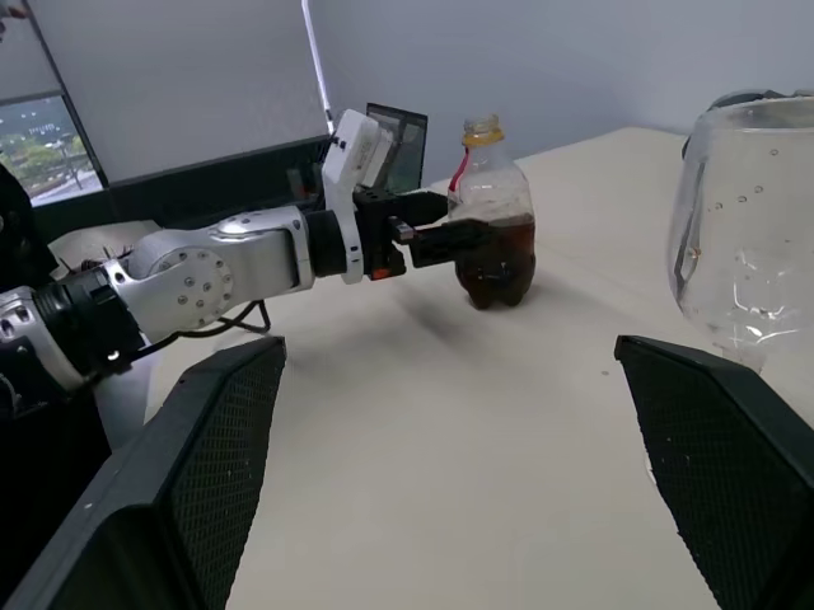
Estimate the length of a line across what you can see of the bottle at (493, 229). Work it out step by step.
Actual span ~ 14.6 cm
Edge pixels: (480, 120), (502, 301)
Span in the image = sqrt((502 - 480)**2 + (301 - 120)**2) = 182 px
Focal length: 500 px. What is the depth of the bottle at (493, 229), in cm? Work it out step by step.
Distance = focal length * actual span / span in the image = 500 * 14.6 / 182 = 40.1 cm
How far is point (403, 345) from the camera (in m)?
0.40
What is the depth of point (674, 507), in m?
0.08
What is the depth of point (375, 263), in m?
0.39
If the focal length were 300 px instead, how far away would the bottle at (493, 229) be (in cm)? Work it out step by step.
Distance = focal length * actual span / span in the image = 300 * 14.6 / 182 = 24.1 cm
